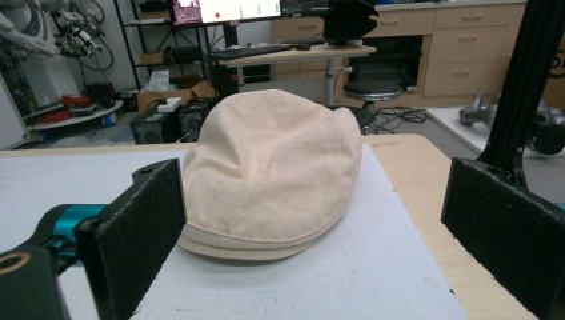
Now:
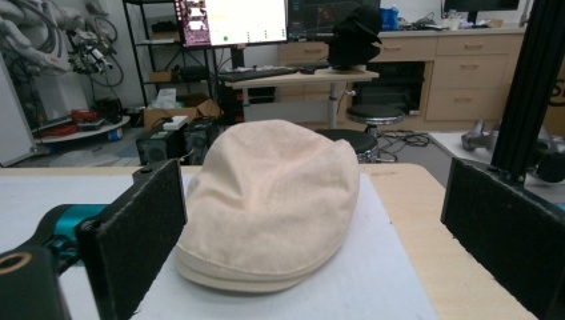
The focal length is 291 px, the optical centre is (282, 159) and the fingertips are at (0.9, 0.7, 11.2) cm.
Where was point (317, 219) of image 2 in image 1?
[319, 186]
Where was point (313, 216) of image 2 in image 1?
[315, 183]
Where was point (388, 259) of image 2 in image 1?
[393, 224]
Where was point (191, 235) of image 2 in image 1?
[189, 205]
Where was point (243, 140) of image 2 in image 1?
[239, 110]
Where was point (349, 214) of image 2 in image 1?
[352, 180]
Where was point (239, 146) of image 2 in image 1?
[235, 116]
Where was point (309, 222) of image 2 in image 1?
[311, 189]
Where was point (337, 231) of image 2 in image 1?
[341, 197]
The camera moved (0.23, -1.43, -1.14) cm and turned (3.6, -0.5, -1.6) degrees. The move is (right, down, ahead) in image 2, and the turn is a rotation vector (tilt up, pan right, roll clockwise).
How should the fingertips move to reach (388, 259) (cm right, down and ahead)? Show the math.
Match in image 1: (393, 224)
Lens distortion: small
Corrected for the turn = (393, 224) rotated by (-3.6, 0.5, 1.6) degrees = (396, 247)
Parallax in y = 247 - 259 = -12 px
Pixels from centre = 247 - 159 = 88 px
Depth = (focal length * move down - pixels from centre * move ahead) / parallax = (291 * (-1.43) - 88 * (-1.14)) / (-12) = (-416.13 - (-100.32)) / (-12) = -315.81 / (-12) = 26.3 cm
Right of the camera = (x - centre x) * depth / focal length = (388 - 282) * 26.3 / 291 = 9.6 cm
Down from the camera = (y - centre y) * depth / focal length = (259 - 159) * 26.3 / 291 = 9.0 cm
Offset = (right, down, depth) - fingertips = (9.6, 9.0, 26.3) - (0.9, 0.7, 11.2) = (8.7, 8.3, 15.1) cm
Would closing now pinch that exact spot? no
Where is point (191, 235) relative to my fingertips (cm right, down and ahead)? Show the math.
Match in image 1: (189, 205)
Lens distortion: small
Corrected for the turn = (189, 205) rotated by (-3.6, 0.5, 1.6) degrees = (189, 221)
Parallax in y = 221 - 235 = -14 px
Pixels from centre = 221 - 159 = 62 px
Depth = (focal length * move down - pixels from centre * move ahead) / parallax = (291 * (-1.43) - 62 * (-1.14)) / (-14) = (-416.13 - (-70.68)) / (-14) = -345.45 / (-14) = 24.7 cm
Right of the camera = (x - centre x) * depth / focal length = (191 - 282) * 24.7 / 291 = -7.7 cm
Down from the camera = (y - centre y) * depth / focal length = (235 - 159) * 24.7 / 291 = 6.5 cm
Offset = (right, down, depth) - fingertips = (-7.7, 6.5, 24.7) - (0.9, 0.7, 11.2) = (-8.6, 5.8, 13.5) cm
Would closing now pinch that exact spot? no
